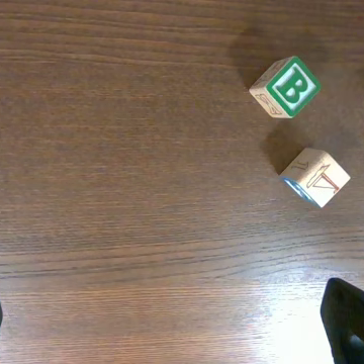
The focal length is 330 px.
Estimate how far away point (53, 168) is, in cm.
24.6
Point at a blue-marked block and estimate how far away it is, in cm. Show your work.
Pixel: (314, 177)
Endpoints: (296, 157), (334, 195)
Span in the image = sqrt((334 - 296)^2 + (195 - 157)^2) = 54 px
Real span ≈ 4.0 cm
Distance = focal length * real span / span in the image = 330 * 4.0 / 54 = 24.4 cm
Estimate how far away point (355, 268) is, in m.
0.291
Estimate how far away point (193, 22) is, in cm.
23.5
